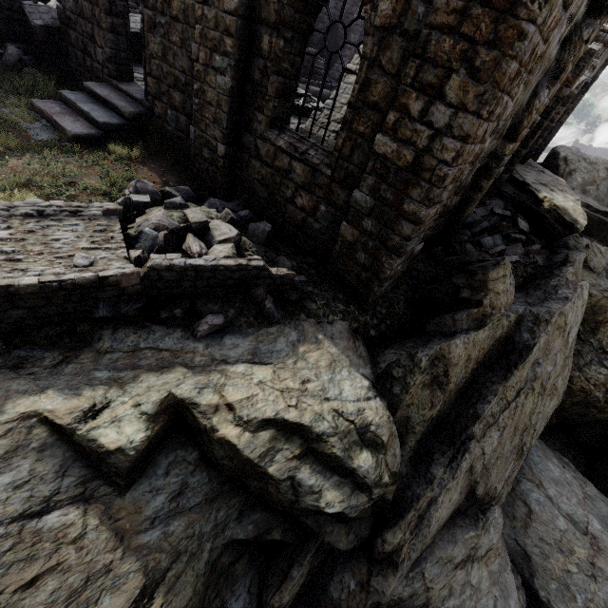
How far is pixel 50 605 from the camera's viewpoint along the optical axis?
120 inches

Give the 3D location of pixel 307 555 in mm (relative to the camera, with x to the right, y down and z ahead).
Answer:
(52, 3946, 4773)

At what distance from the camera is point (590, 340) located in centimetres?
1292

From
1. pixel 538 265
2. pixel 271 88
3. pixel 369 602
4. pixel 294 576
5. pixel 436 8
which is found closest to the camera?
pixel 436 8

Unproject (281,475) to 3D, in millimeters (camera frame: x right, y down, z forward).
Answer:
(-308, 2366, 4195)

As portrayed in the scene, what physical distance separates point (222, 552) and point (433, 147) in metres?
6.70

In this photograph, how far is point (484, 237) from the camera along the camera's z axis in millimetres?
11227

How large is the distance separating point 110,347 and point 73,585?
2.71 meters

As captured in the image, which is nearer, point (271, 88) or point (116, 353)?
point (116, 353)

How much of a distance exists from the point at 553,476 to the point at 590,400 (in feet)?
15.3

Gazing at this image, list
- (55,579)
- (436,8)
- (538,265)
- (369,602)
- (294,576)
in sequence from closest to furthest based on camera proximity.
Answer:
(55,579), (436,8), (294,576), (369,602), (538,265)

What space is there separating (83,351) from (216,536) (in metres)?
3.25

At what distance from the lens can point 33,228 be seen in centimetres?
462

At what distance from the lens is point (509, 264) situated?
23.4 ft

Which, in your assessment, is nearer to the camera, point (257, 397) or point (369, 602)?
point (257, 397)

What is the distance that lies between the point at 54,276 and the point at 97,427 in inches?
81.1

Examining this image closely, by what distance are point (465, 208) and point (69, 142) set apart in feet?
36.2

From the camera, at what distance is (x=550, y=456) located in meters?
12.1

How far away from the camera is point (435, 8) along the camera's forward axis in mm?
3967

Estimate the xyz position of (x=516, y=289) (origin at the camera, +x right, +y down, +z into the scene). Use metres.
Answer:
(7.66, -0.53, 10.97)

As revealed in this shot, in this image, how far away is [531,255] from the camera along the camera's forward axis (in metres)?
10.9

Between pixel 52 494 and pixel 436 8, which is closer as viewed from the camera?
pixel 52 494

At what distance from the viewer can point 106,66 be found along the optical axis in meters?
9.49
